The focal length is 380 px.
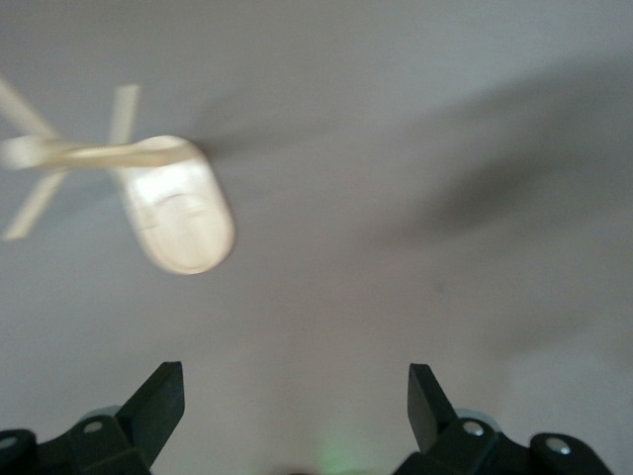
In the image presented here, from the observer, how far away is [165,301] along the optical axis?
63.1 centimetres

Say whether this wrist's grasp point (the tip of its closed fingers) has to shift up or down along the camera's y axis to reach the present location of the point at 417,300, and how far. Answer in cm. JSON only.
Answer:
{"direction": "down", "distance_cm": 3.7}

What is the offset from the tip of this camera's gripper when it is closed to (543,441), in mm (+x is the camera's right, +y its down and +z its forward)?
(68, -10, -66)

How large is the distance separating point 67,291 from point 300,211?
0.401m

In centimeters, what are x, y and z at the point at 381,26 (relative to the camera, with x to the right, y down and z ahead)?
(9.2, -32.0, 56.6)

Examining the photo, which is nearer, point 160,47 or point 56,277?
point 160,47

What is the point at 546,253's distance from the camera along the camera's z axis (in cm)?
64.5

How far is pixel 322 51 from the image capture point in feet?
1.868

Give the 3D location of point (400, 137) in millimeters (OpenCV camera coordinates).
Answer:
(126, -164, 598)

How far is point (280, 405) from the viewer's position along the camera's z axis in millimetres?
677

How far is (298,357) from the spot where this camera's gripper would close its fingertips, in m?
0.516

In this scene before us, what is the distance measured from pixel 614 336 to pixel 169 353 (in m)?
0.786

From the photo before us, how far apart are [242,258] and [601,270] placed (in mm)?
614

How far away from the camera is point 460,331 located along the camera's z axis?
665 mm

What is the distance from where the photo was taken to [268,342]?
2.141 feet

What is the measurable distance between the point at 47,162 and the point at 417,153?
48.3cm

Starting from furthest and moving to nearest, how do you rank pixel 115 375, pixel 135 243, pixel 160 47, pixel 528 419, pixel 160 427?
pixel 528 419 > pixel 115 375 > pixel 135 243 > pixel 160 47 > pixel 160 427

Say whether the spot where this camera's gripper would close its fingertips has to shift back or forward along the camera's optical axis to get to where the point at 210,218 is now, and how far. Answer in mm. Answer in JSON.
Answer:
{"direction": "forward", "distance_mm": 436}

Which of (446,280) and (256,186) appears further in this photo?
(446,280)

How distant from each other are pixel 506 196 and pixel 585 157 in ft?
0.460

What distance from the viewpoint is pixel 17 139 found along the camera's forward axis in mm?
573

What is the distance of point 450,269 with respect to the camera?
64.3 cm

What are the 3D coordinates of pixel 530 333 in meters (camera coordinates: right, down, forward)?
(0.373, 0.163, 0.673)

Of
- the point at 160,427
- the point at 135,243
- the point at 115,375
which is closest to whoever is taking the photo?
the point at 160,427

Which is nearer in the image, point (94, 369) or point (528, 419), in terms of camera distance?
point (94, 369)

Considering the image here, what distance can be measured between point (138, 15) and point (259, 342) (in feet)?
1.750

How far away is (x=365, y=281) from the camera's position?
2.100ft
